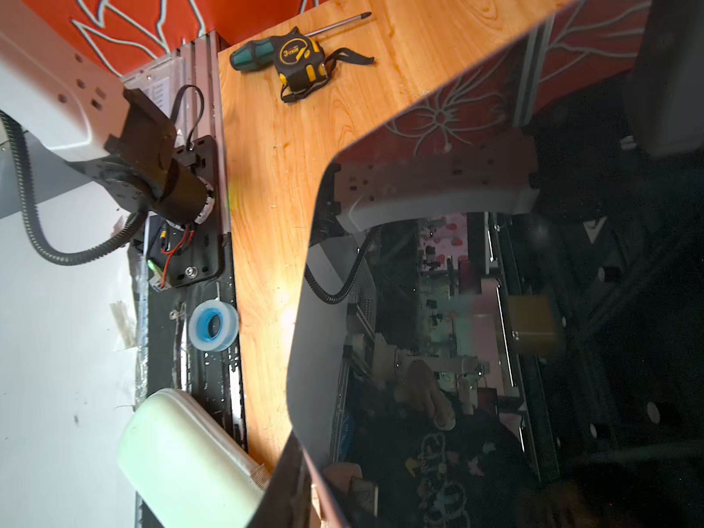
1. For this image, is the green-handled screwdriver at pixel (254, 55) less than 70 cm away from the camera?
yes
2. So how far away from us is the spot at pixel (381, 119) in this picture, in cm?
The depth is 35.7 cm.
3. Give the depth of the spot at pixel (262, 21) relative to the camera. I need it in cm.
The depth is 48.5 cm.
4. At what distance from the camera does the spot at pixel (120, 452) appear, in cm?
That's 26.2 cm.
